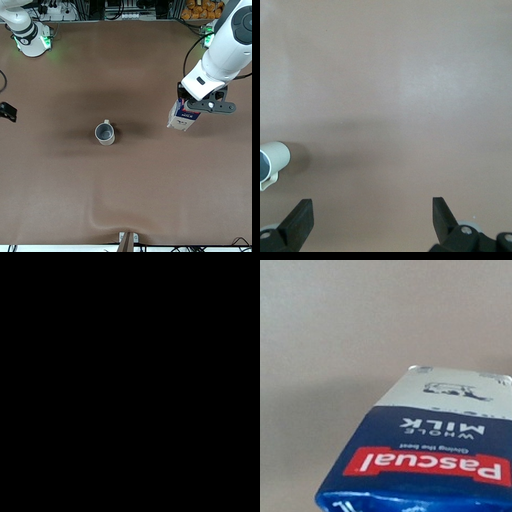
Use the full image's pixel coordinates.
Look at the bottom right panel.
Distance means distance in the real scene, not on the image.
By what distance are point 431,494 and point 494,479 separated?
0.02m

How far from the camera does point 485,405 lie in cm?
19.5

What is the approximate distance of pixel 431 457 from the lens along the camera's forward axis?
0.15 metres

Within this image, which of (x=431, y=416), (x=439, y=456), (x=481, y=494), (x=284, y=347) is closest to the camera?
(x=481, y=494)

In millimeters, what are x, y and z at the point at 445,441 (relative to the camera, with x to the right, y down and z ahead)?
(22, 21, 159)

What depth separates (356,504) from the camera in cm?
13.1

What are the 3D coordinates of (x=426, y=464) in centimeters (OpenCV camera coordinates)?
(1.4, 2.6, 14.4)

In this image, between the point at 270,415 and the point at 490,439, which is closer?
the point at 490,439

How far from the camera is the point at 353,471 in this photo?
14.0 centimetres

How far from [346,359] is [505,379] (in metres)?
0.32

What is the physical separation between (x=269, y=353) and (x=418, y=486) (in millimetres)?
442

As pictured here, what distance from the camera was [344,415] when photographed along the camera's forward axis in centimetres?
54.5

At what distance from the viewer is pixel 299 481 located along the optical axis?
0.57m

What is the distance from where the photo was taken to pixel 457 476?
136mm

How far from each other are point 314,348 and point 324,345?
13 mm

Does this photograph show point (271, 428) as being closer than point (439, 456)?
No

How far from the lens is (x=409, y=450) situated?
0.15 metres
